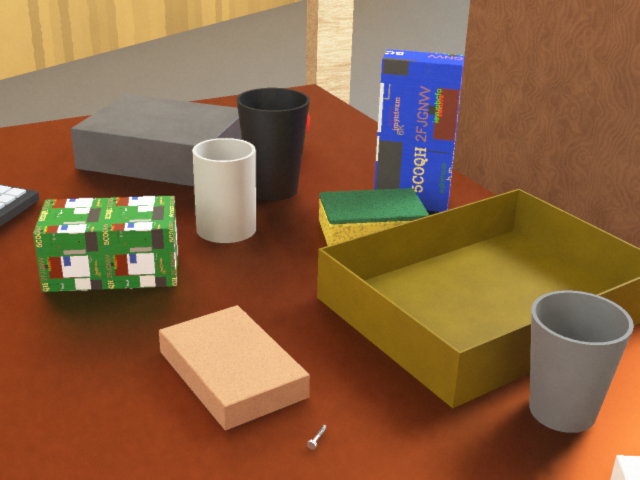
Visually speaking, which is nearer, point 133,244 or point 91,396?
point 91,396

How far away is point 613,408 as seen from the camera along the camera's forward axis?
26.58 inches

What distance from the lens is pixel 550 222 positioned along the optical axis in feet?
2.909

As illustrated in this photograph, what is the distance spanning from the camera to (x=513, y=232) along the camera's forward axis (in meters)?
0.933

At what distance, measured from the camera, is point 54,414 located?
2.138 ft

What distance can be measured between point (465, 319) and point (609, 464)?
19.9cm

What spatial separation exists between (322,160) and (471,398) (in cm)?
50.0

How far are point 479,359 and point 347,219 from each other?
0.264 m

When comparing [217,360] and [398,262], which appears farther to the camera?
[398,262]

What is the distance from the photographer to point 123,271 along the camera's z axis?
0.806 meters

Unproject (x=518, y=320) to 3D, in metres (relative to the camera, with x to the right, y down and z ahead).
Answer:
(0.182, 0.074, 0.778)

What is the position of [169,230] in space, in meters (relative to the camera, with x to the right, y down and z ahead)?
(-0.140, -0.009, 0.792)

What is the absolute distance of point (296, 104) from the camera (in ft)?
3.277

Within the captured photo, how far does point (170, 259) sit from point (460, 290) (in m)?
0.280

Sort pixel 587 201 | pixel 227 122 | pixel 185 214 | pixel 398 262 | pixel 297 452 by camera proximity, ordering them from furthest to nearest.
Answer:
pixel 587 201, pixel 227 122, pixel 185 214, pixel 398 262, pixel 297 452

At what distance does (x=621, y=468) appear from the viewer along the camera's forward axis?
1.759ft

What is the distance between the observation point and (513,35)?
139.9 cm
